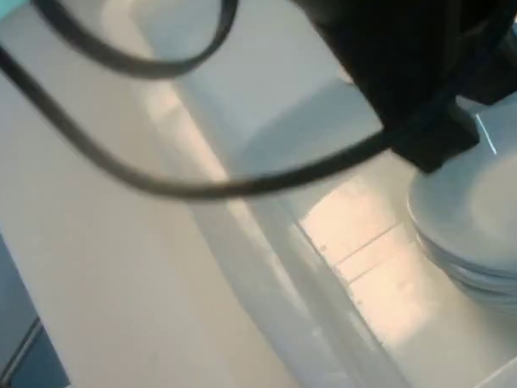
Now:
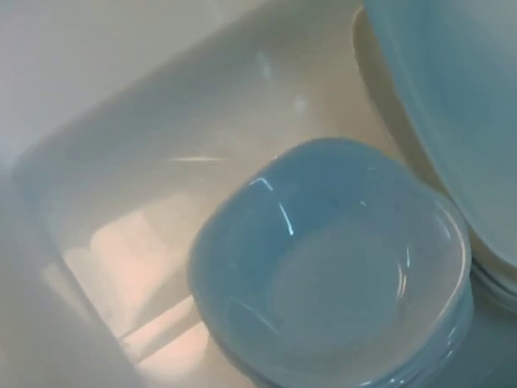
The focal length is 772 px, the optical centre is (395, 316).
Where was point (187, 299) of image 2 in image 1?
[394, 228]
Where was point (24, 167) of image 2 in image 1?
[261, 138]
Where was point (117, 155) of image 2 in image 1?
[335, 124]
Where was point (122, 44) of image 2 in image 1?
hidden
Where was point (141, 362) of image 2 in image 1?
[352, 285]
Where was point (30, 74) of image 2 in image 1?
[270, 56]
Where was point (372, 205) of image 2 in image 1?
out of view
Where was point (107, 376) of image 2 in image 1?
[325, 290]
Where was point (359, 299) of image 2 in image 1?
out of view
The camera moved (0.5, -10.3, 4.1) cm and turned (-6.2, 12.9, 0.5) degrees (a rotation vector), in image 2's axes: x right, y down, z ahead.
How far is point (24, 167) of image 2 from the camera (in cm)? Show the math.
Match in image 1: (261, 138)
Lens distortion: small
With the camera's turn undone = (261, 138) rotated by (6.2, -12.9, -0.5) degrees = (61, 33)
Shift in y = 33 - 167 = -134 px
Pixels from centre = 33 - 316 = -283 px
Depth = (focal length * move down - pixels from centre * move ahead) / shift = (772 * (-10.3) - (-283) * 4.1) / (-134) = (-7951.6 - (-1160.3)) / (-134) = -6791.3 / (-134) = 50.7 cm
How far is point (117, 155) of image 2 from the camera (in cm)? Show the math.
Match in image 1: (335, 124)
Lens distortion: small
With the camera's turn undone = (335, 124) rotated by (6.2, -12.9, -0.5) degrees = (146, 22)
Shift in y = 22 - 155 = -133 px
Pixels from centre = 22 - 316 = -294 px
Depth = (focal length * move down - pixels from centre * move ahead) / shift = (772 * (-10.3) - (-294) * 4.1) / (-133) = (-7951.6 - (-1205.4)) / (-133) = -6746.2 / (-133) = 50.7 cm
